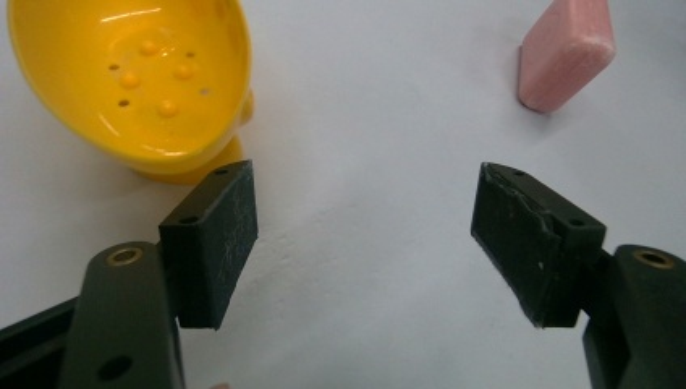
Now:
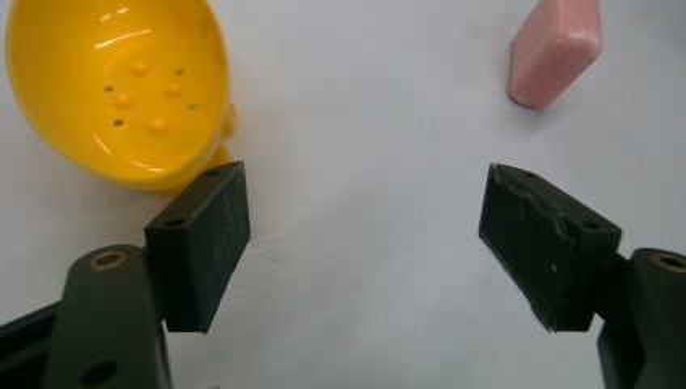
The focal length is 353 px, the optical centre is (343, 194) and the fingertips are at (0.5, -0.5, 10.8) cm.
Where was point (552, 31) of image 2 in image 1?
[566, 35]
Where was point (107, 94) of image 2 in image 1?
[112, 73]
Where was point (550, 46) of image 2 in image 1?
[564, 50]
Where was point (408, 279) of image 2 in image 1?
[421, 278]
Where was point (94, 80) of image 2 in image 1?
[99, 56]
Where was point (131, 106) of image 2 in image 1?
[138, 86]
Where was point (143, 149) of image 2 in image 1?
[151, 132]
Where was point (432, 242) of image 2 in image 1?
[444, 241]
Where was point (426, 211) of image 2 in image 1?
[437, 210]
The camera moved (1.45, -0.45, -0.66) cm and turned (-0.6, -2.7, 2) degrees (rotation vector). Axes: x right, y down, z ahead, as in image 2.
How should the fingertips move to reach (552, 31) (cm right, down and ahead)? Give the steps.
Match in image 1: (566, 35)
Lens distortion: small
Corrected for the turn = (566, 35) rotated by (0.6, 2.7, -2) degrees = (585, 17)
Shift in x = 585 − 552 = 33 px
Pixels from centre = 585 − 343 = 242 px
Depth = (focal length × move right − pixels from centre × move ahead) / shift = (353 × 1.45 − 242 × (-0.66)) / 33 = (511.85 − (-159.72)) / 33 = 671.57 / 33 = 20.4 cm
Right of the camera ≈ 12.3 cm
Down from the camera ≈ -9.6 cm
Offset = (right, down, depth) − fingertips = (12.3, -9.6, 20.4) − (0.5, -0.5, 10.8) = (11.8, -9.1, 9.6) cm
Between the fingers? no
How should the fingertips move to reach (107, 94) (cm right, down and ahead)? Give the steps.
Match in image 1: (112, 73)
Lens distortion: small
Corrected for the turn = (112, 73) rotated by (0.6, 2.7, -2) degrees = (130, 80)
Shift in x = 130 − 107 = 23 px
Pixels from centre = 130 − 343 = -213 px
Depth = (focal length × move right − pixels from centre × move ahead) / shift = (353 × 1.45 − (-213) × (-0.66)) / 23 = (511.85 − 140.58) / 23 = 371.27 / 23 = 16.1 cm
Right of the camera = (x − centre x) × depth / focal length = (107 − 343) × 16.1 / 353 = -10.8 cm
Down from the camera = (y − centre y) × depth / focal length = (94 − 194) × 16.1 / 353 = -4.6 cm
Offset = (right, down, depth) − fingertips = (-10.8, -4.6, 16.1) − (0.5, -0.5, 10.8) = (-11.3, -4.1, 5.3) cm
Between the fingers? no
